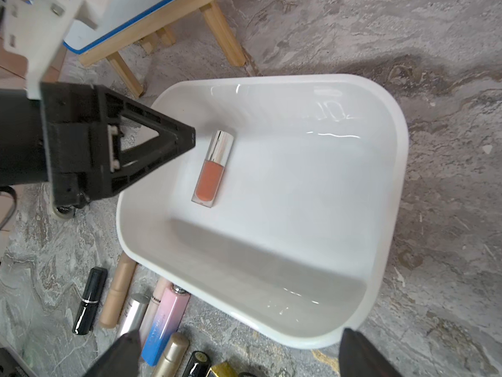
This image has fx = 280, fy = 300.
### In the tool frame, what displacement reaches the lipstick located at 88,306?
19.7 centimetres left, then 19.7 centimetres down, then 19.4 centimetres forward.

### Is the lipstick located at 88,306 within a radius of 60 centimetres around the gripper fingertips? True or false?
True.

